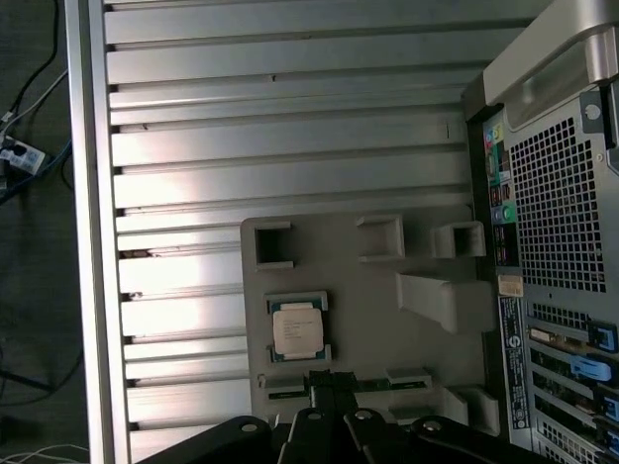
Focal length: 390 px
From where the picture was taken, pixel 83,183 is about 362 millimeters away.
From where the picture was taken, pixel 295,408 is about 346 millimeters away.
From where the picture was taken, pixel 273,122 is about 373 millimeters away.
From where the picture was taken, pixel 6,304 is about 1151 millimeters away.
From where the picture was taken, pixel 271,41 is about 377 millimeters away.
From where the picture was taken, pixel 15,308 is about 1151 millimeters away.
